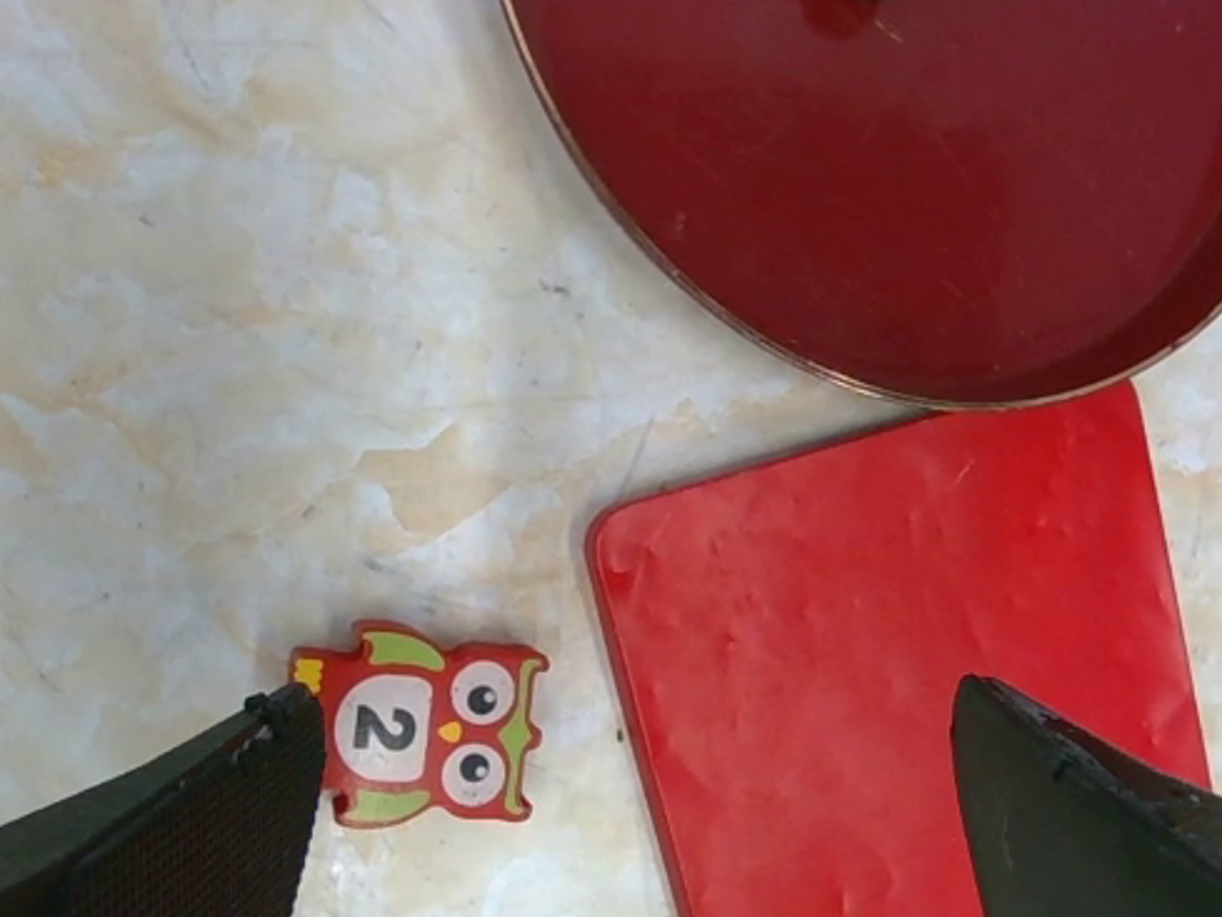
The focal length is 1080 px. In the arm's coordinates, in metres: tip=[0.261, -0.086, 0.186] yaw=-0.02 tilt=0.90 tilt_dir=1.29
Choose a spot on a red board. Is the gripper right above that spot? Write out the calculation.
Red board: at (933, 553)
Going straight down, the gripper lands at: (454, 629)
Offset right in the image ≈ 0.154 m
Offset up in the image ≈ 0.022 m
Image right, in the arm's axes = (cos(yaw), sin(yaw)) = (cos(-0.02), sin(-0.02)) = (1.000, -0.020)
Image up, in the arm's axes = (-sin(yaw), cos(yaw)) = (0.020, 1.000)
Move = offset right * image right + offset up * image up = 0.154 * (1.000, -0.020) + 0.022 * (0.020, 1.000) = (0.154, 0.019) m
New position = tip + move = (0.261, -0.086) + (0.154, 0.019) = (0.415, -0.067) m
Length of the move = sqrt(0.154^2 + 0.019^2) = 0.155 m
Lined up (within 0.02 m)? 0.155 >= 0.02, so no
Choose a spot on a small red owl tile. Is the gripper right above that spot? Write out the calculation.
Small red owl tile: at (431, 735)
Going straight down, the gripper lands at: (454, 629)
Offset right in the image ≈ -0.009 m
Offset up in the image ≈ -0.027 m
Image right, in the arm's axes = (cos(yaw), sin(yaw)) = (cos(-0.02), sin(-0.02)) = (1.000, -0.020)
Image up, in the arm's axes = (-sin(yaw), cos(yaw)) = (0.020, 1.000)
Move = offset right * image right + offset up * image up = -0.009 * (1.000, -0.020) + (-0.027) * (0.020, 1.000) = (-0.010, -0.027) m
New position = tip + move = (0.261, -0.086) + (-0.010, -0.027) = (0.251, -0.113) m
Length of the move = sqrt((-0.010)^2 + (-0.027)^2) = 0.029 m
Lined up (within 0.02 m)? 0.029 >= 0.02, so no
